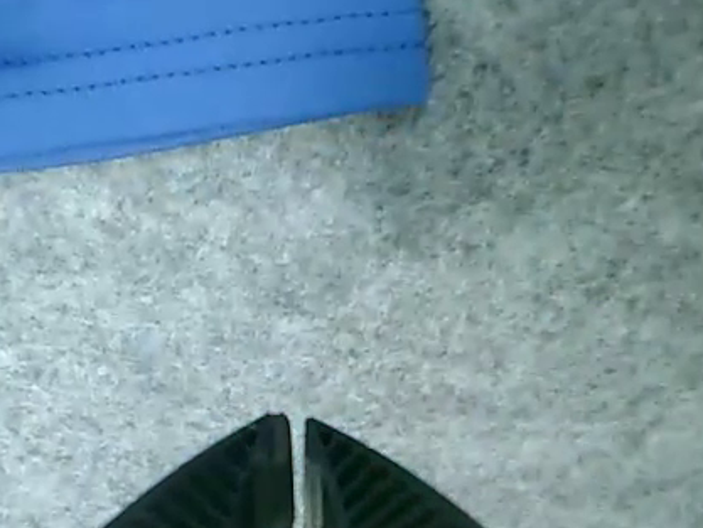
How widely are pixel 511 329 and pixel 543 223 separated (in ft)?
0.087

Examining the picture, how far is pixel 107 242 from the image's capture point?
0.526ft

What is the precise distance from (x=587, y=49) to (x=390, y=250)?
55 millimetres

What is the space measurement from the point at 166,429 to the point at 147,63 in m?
0.088

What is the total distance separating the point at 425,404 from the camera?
18.4 centimetres

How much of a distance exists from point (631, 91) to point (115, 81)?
9.9 centimetres

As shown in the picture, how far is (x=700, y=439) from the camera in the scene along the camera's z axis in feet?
0.638

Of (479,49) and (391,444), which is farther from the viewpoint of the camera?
(391,444)

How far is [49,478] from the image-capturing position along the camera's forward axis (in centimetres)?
18.7

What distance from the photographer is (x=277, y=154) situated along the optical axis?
155 mm

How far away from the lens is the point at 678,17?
14.7cm

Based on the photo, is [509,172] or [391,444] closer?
[509,172]

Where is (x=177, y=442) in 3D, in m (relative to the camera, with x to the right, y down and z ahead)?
(-0.043, 0.044, 0.185)

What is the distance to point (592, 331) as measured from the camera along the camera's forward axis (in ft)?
0.584

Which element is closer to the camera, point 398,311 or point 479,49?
point 479,49

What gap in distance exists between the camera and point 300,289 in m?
0.168

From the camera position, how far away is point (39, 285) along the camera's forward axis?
164 mm

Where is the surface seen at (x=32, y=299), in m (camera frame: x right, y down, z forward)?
(-0.069, 0.008, 0.165)

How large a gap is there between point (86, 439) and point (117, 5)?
10.2cm

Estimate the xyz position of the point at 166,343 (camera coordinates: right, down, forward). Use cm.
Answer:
(-4.2, 1.8, 17.2)

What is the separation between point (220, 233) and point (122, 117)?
0.101 feet
